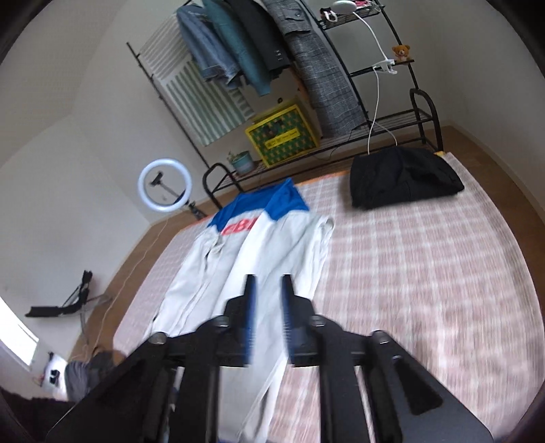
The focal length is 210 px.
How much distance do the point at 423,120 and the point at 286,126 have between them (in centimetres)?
68.2

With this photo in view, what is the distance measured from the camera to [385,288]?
247 millimetres

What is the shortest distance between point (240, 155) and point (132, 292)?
141.1 cm

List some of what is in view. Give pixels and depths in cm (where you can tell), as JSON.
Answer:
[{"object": "clothes rack", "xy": [337, 52], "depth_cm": 66.4}, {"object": "ring light", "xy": [165, 186]}, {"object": "blue shoulder panel", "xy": [283, 201], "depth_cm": 53.4}, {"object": "checked bed cover", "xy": [426, 266], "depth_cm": 23.2}, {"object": "folded black garment", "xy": [405, 177], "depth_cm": 32.7}]

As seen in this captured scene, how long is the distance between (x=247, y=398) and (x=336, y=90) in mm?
959

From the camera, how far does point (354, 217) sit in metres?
0.39

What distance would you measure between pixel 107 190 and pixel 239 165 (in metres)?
2.27

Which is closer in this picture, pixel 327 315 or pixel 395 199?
pixel 327 315

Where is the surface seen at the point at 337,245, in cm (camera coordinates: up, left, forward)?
(-3.3, -12.2, 36.1)

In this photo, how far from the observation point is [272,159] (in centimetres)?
109.1

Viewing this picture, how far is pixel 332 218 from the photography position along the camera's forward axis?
426 mm

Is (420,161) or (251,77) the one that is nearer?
(420,161)

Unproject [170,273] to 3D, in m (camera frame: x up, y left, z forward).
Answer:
(-0.156, 0.331, 0.644)

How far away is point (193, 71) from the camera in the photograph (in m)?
0.89

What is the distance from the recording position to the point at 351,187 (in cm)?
41.6

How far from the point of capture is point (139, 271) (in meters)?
1.71

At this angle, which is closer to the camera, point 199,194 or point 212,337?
point 212,337

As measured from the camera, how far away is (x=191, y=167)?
186.5 cm
